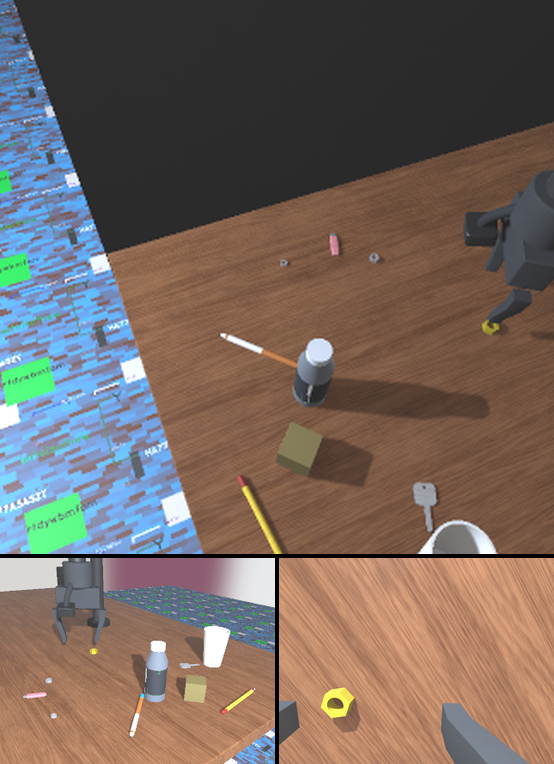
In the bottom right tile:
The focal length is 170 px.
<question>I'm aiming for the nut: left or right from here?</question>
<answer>left</answer>
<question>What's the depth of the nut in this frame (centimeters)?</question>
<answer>about 13.4 cm</answer>
